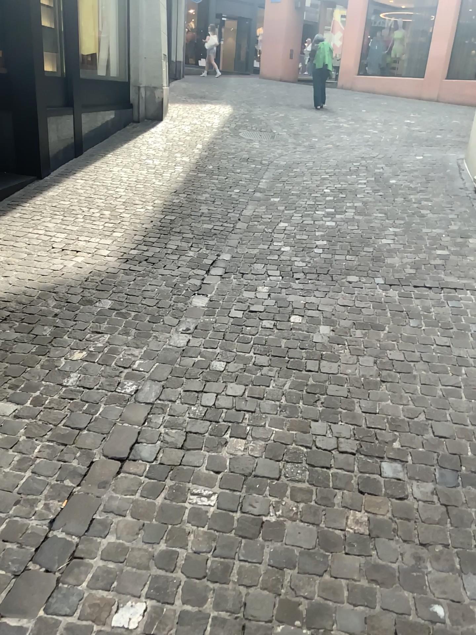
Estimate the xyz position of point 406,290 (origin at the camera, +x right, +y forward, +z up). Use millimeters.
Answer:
(1188, 3686, 142)

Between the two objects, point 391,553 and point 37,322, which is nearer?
point 391,553

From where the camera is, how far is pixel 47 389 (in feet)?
8.50

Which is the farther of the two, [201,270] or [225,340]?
[201,270]

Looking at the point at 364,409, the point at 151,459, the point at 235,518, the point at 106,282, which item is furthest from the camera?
the point at 106,282

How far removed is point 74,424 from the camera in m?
2.38

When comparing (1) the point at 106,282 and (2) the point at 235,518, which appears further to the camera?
(1) the point at 106,282

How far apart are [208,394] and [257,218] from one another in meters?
2.70

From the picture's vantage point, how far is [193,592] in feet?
5.42

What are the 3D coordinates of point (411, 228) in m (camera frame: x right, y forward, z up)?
(1.57, 4.75, 0.74)

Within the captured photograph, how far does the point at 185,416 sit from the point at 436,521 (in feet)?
3.75

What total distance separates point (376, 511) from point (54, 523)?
1183mm

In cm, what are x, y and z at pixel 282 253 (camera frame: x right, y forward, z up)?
(37, 429, 47)

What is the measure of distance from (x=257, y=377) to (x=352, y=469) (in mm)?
757

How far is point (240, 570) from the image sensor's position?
1733 mm

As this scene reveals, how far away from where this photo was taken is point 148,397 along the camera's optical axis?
8.50ft

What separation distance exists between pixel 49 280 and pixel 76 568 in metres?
2.34

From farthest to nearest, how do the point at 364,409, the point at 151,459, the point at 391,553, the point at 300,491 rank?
the point at 364,409 > the point at 151,459 > the point at 300,491 > the point at 391,553

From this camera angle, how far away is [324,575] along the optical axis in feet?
5.67

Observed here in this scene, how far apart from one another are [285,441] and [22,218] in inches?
138

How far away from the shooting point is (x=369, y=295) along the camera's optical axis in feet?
11.9

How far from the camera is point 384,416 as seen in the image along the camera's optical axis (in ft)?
8.14

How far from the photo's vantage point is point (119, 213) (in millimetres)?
4941
